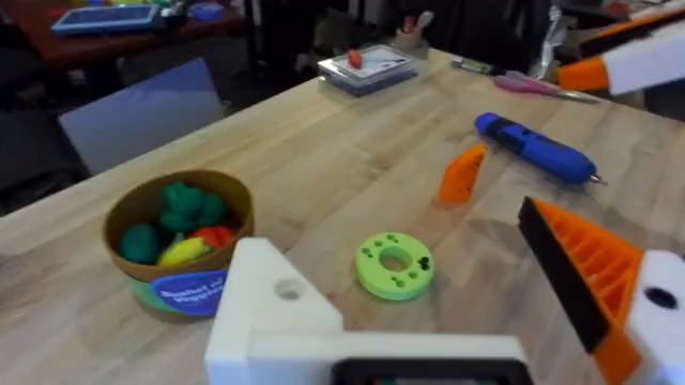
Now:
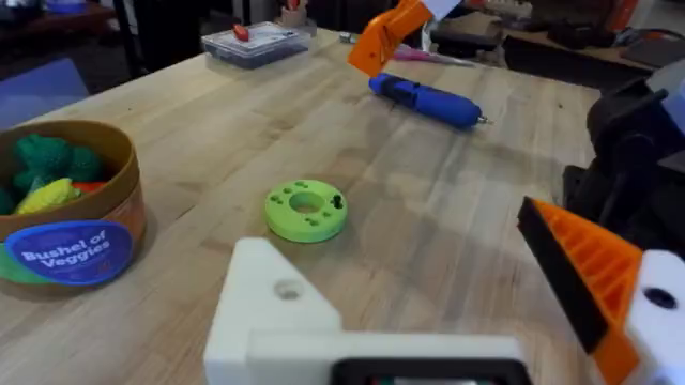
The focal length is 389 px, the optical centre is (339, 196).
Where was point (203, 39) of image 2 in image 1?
[319, 63]
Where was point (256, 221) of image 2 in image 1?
[346, 270]
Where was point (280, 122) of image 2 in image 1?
[380, 161]
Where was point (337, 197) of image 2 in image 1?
[425, 258]
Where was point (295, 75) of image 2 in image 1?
[400, 105]
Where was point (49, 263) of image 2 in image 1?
[179, 299]
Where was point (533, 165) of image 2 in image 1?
[651, 240]
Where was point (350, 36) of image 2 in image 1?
[462, 62]
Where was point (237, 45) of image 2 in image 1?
[349, 72]
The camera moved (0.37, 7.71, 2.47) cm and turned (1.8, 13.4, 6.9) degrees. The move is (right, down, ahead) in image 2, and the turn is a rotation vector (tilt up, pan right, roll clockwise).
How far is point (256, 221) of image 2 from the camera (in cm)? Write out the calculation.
Match in image 1: (346, 270)
Lens distortion: small
Without the rotation = (346, 270) rotated by (-1.8, -13.4, -6.9) degrees = (264, 289)
Parallax in y = 289 − 221 = 68 px
Pixels from centre = 289 − 196 = 93 px
Depth = (focal length × move down − pixels from centre × move ahead) ÷ parallax = (389 × 7.71 − 93 × 2.47) ÷ 68 = (2999.19 − 229.71) ÷ 68 = 2769.48 ÷ 68 = 40.7 cm
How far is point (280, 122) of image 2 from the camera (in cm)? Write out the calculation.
Match in image 1: (380, 161)
Lens distortion: small
Without the rotation = (380, 161) rotated by (-1.8, -13.4, -6.9) degrees = (285, 174)
Parallax in y = 174 − 122 = 52 px
Pixels from centre = 174 − 196 = -22 px
Depth = (focal length × move down − pixels from centre × move ahead) ÷ parallax = (389 × 7.71 − (-22) × 2.47) ÷ 52 = (2999.19 − (-54.34)) ÷ 52 = 3053.53 ÷ 52 = 58.7 cm
